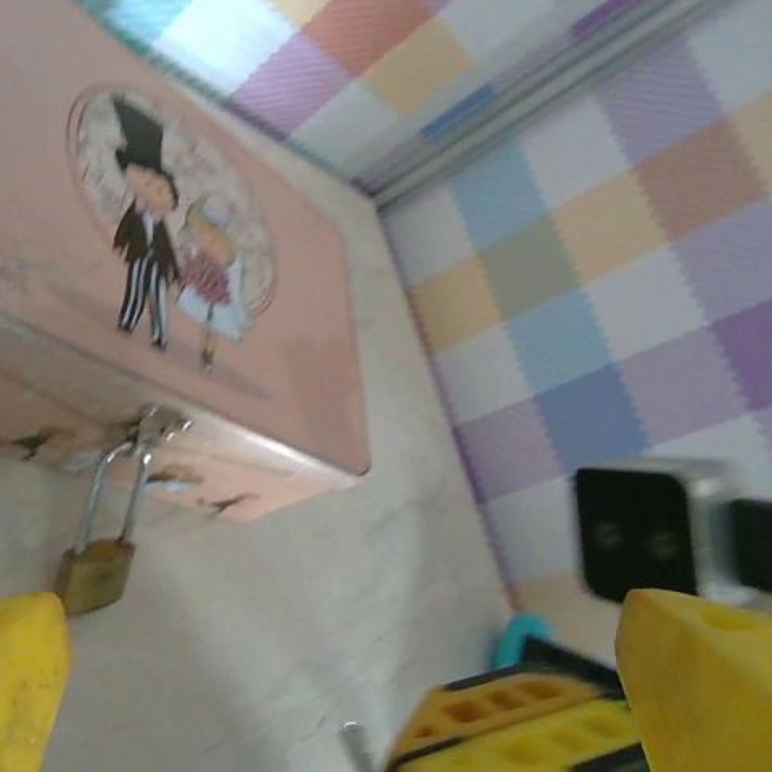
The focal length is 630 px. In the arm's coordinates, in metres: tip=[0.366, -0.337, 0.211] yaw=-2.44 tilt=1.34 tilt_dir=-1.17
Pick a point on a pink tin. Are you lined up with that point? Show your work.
Pink tin: pixel (8, 208)
Going straight down, the gripper lands: left of the image
Gap right in the image: about -0.051 m, after correcting for the viewing angle (in raw pixels, the point is right of the landing spot)
Gap up in the image: about 0.144 m
Image right, in the arm's axes = (cos(yaw), sin(yaw)) = (cos(-2.44), sin(-2.44)) = (-0.764, -0.645)
Image up, in the arm's axes = (-sin(yaw), cos(yaw)) = (0.645, -0.764)
Move = gap right * image right + gap up * image up = -0.051 * (-0.764, -0.645) + 0.144 * (0.645, -0.764) = (0.132, -0.077) m
Target = tip + move = (0.366, -0.337) + (0.132, -0.077) = (0.498, -0.414) m
Length of the move = sqrt(0.132^2 + (-0.077)^2) = 0.153 m
Lined up (within 0.02 m)? 0.153 >= 0.02, so no
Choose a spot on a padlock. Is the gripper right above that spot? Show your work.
Padlock: pixel (98, 574)
Going straight down, the gripper lands: left of the image
Gap right in the image: about 0.053 m
Gap up in the image: about 0.077 m
Image right, in the arm's axes = (cos(yaw), sin(yaw)) = (cos(-2.44), sin(-2.44)) = (-0.764, -0.645)
Image up, in the arm's axes = (-sin(yaw), cos(yaw)) = (0.645, -0.764)
Move = gap right * image right + gap up * image up = 0.053 * (-0.764, -0.645) + 0.077 * (0.645, -0.764) = (0.009, -0.093) m
Target = tip + move = (0.366, -0.337) + (0.009, -0.093) = (0.375, -0.430) m
Length of the move = sqrt(0.009^2 + (-0.093)^2) = 0.093 m
Lined up (within 0.02 m)? 0.093 >= 0.02, so no
